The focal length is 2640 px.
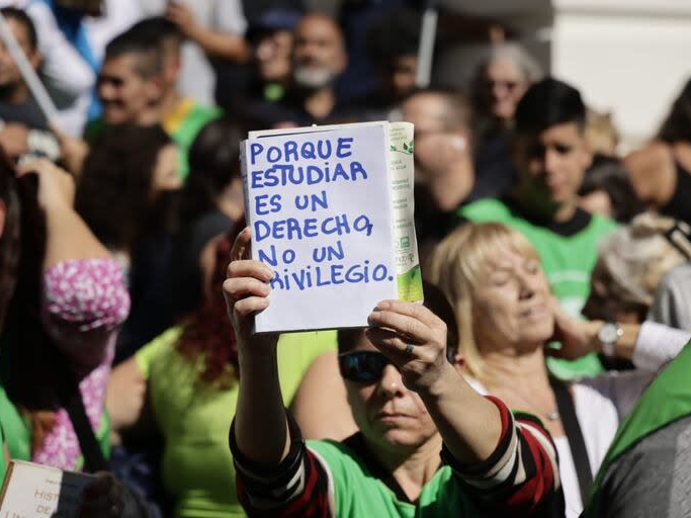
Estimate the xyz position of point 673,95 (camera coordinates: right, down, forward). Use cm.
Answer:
(187, -93, 1505)

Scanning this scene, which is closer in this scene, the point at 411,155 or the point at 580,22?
the point at 411,155

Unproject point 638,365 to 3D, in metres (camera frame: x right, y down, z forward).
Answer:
(0.84, 0.30, 7.53)

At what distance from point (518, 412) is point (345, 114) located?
7.67 m

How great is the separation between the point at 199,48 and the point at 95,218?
172 inches

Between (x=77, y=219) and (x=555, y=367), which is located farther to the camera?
(x=555, y=367)

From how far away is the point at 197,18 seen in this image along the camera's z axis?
1543cm

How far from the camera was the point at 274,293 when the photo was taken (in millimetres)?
4606

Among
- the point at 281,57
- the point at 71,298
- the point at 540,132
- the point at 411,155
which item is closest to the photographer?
the point at 411,155

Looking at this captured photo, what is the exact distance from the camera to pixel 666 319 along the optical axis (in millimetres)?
7756

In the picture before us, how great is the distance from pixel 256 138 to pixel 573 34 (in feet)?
33.9

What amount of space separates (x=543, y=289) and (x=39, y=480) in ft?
7.97

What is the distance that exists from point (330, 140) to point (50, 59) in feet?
29.4

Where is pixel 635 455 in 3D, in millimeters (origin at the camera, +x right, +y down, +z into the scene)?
(424, 287, 3859)

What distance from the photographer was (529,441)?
5.06m

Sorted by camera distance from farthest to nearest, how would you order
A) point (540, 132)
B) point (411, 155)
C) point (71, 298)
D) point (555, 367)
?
point (540, 132) → point (555, 367) → point (71, 298) → point (411, 155)

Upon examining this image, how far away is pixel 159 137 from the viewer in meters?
11.6

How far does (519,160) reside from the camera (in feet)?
35.9

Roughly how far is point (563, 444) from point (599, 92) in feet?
27.7

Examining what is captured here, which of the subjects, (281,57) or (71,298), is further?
(281,57)

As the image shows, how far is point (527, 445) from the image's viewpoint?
16.4ft

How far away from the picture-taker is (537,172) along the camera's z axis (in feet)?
34.8

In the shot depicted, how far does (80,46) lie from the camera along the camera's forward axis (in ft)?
45.8
